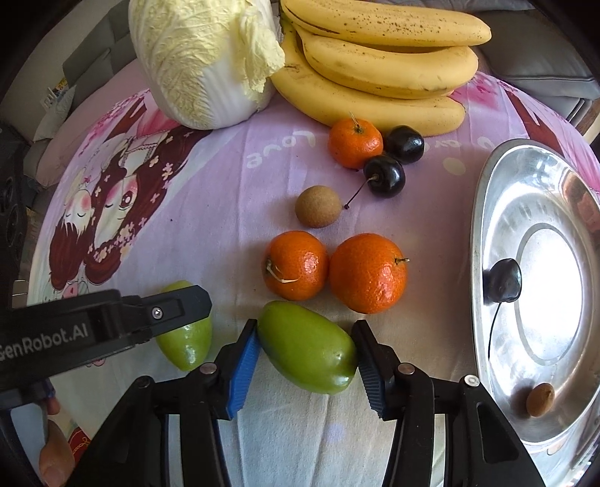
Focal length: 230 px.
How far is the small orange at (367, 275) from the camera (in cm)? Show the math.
True size ≈ 3.8 cm
Edges: (365, 313), (370, 233)
Size in pixels = √((370 - 365)² + (313 - 233)²) = 80 px
Distance from the camera = focal length × true size / size in pixels = 230 × 3.8 / 80 = 10.9 cm
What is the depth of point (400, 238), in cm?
12.8
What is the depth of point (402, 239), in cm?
12.8
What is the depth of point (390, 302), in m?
0.10
